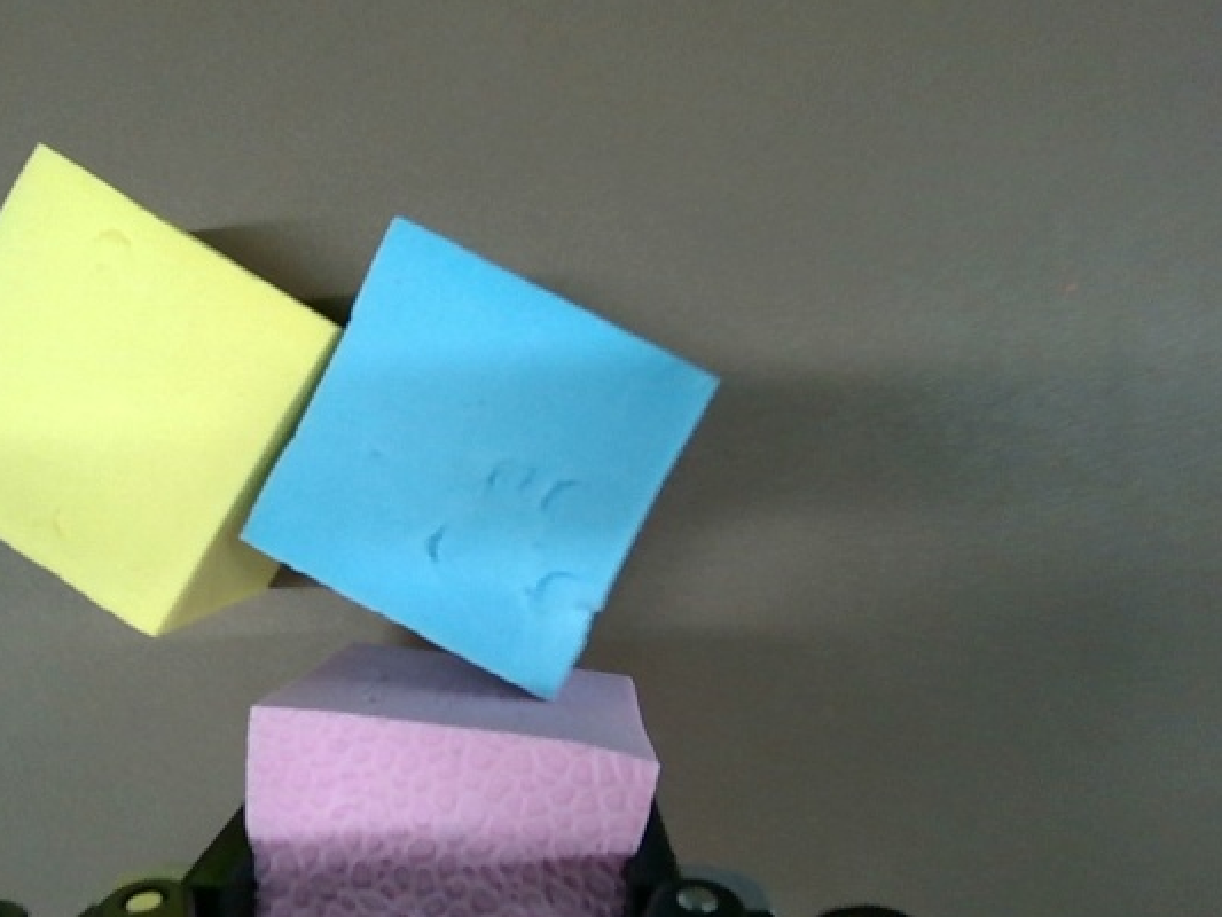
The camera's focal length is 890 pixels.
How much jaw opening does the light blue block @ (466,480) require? About 5.8 cm
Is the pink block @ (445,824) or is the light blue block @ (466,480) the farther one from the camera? The light blue block
